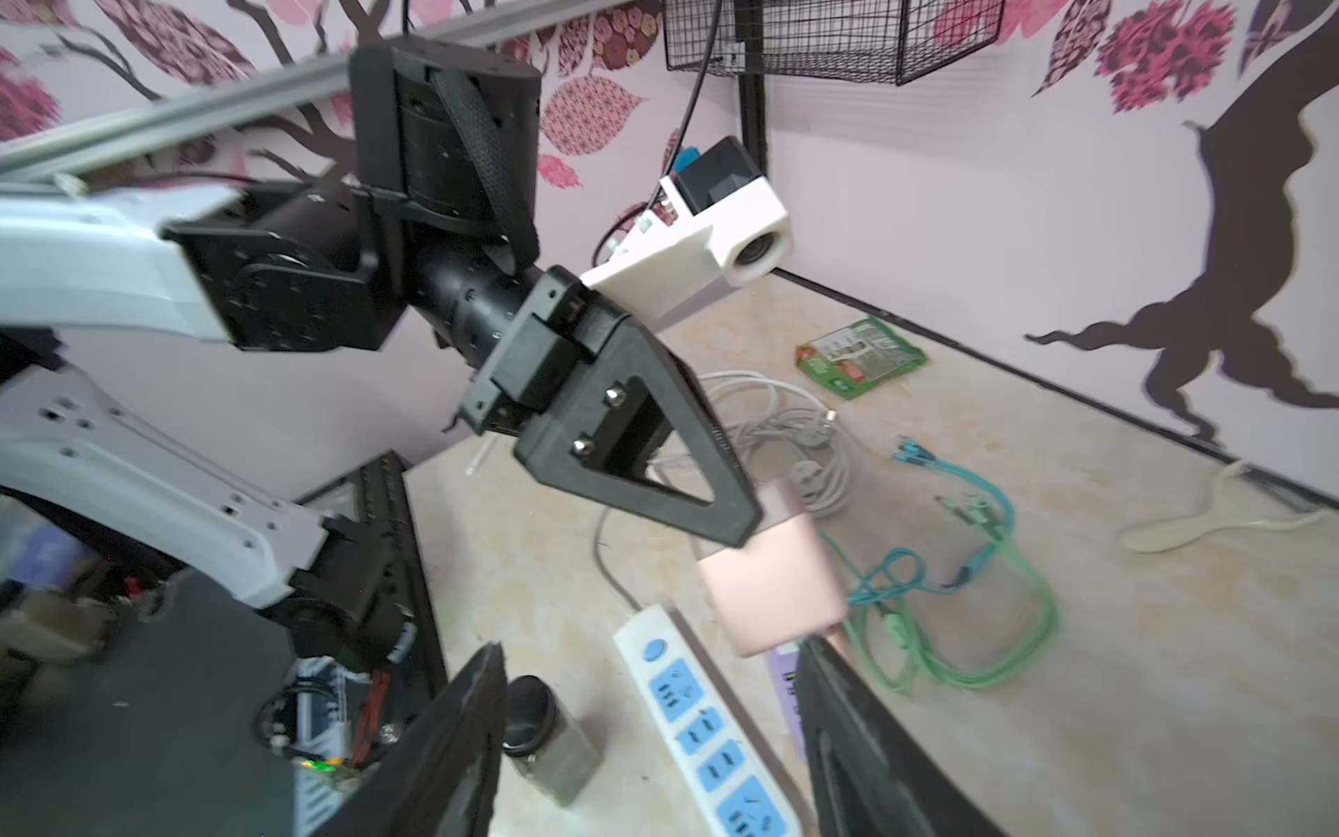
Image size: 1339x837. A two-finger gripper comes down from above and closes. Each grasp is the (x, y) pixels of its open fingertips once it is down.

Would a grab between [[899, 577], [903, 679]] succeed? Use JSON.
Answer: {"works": true}

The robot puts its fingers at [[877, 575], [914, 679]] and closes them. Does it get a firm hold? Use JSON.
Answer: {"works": true}

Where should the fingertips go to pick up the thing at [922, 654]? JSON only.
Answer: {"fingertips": [[867, 628], [924, 612]]}

